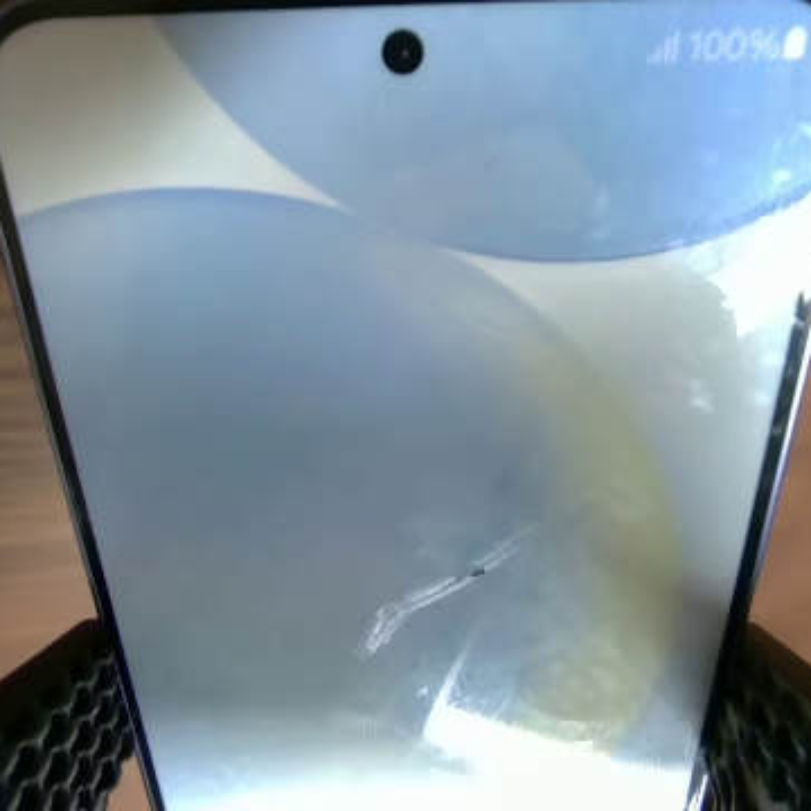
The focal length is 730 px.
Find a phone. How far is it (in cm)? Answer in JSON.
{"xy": [417, 235], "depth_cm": 6.5}
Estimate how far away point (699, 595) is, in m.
0.08
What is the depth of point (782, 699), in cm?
7.6
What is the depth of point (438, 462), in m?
0.07
